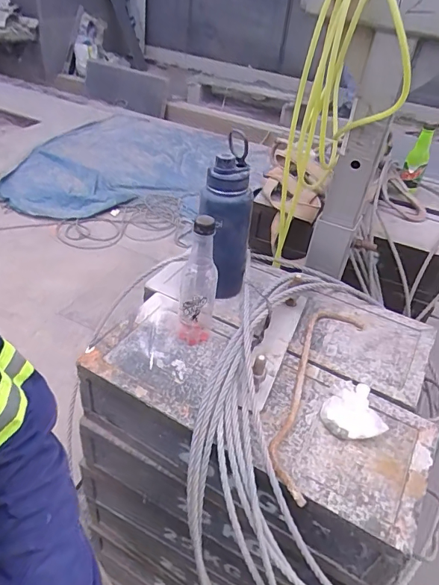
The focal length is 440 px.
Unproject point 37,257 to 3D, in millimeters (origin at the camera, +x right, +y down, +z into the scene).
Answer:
(-980, -191, 2390)

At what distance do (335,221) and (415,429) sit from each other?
455 millimetres

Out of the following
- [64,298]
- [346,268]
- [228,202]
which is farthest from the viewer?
[64,298]

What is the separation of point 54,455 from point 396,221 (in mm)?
1014

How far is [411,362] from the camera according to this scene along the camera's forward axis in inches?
28.97

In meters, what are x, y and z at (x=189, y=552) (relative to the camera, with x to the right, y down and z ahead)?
(-0.055, 0.470, 0.801)

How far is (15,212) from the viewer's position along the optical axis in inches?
102.92

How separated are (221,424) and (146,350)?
7.33 inches

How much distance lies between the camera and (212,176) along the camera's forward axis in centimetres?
70.8

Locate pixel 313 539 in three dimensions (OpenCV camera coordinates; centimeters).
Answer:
(12.2, 32.0, 57.4)

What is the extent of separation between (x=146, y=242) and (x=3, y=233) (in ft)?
2.66

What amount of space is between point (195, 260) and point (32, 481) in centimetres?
36.4

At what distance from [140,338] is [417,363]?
1.496 feet

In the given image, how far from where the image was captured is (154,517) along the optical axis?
0.79 meters

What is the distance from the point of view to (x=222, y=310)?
2.571 ft

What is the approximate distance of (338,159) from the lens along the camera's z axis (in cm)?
86.6

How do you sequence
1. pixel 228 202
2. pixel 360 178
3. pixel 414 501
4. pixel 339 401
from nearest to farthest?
pixel 414 501 → pixel 339 401 → pixel 228 202 → pixel 360 178

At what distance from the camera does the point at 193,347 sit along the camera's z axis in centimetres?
71.3

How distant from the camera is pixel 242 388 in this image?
2.043 ft

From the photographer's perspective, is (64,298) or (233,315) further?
(64,298)

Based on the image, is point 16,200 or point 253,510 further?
point 16,200

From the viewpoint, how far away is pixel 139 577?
1007 millimetres

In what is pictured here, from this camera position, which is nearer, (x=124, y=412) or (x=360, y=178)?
(x=124, y=412)
